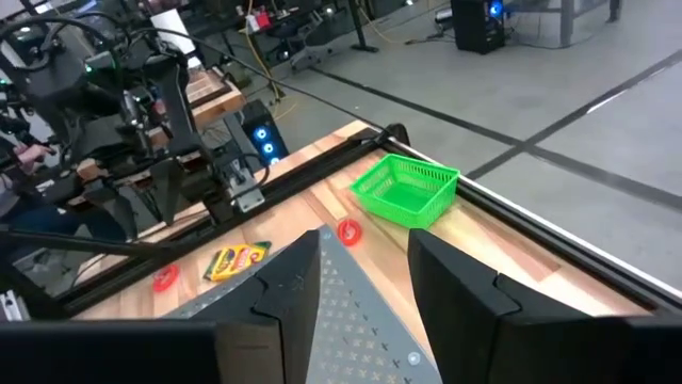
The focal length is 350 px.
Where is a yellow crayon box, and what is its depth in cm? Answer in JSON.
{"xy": [237, 257], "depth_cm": 62.8}
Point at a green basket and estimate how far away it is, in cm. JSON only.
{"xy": [405, 191], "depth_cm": 63.0}
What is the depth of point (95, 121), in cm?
40.3
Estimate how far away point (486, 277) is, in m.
0.07
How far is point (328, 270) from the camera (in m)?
0.35
